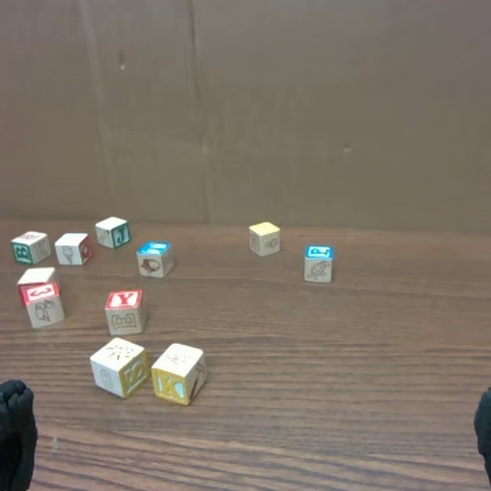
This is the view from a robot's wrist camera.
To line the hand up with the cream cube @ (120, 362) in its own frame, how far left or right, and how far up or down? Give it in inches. You'd move 4.4 in left and 5.9 in down.
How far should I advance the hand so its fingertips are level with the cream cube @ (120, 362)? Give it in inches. 7.6 in or so.
